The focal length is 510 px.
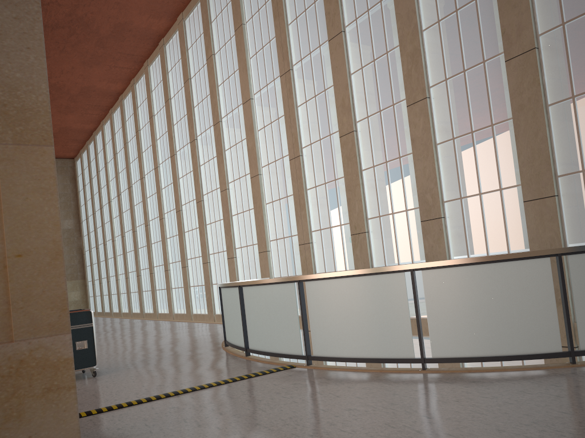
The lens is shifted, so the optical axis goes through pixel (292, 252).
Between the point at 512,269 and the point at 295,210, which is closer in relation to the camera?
the point at 512,269

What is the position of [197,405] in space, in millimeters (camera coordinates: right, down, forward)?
(-1439, 2330, 7650)

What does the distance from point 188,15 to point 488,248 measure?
74.6 feet

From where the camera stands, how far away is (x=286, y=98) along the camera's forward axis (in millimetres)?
20566

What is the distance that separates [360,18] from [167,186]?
1973 centimetres

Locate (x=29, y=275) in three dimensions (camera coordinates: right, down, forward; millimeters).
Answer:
(-2766, 250, 5327)

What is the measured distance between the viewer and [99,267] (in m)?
50.2

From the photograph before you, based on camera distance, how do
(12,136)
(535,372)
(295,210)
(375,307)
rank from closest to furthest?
(12,136) < (535,372) < (375,307) < (295,210)

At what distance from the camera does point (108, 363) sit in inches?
529

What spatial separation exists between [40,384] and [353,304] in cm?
527

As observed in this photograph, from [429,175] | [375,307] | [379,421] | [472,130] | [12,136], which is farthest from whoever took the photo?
[429,175]

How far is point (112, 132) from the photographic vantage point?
1688 inches

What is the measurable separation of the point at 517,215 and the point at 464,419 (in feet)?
27.5

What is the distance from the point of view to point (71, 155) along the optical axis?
2180 inches

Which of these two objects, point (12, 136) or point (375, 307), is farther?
point (375, 307)

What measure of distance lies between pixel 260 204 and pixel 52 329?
1784 cm

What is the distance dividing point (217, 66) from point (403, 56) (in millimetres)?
13318

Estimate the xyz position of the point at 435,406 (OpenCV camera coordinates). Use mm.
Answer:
(1760, 1915, 6242)

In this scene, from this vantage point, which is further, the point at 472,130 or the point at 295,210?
the point at 295,210

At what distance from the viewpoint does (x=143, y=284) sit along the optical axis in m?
39.0

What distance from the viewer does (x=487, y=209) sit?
525 inches

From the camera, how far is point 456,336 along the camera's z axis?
8060 millimetres

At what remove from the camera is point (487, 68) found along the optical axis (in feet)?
42.8
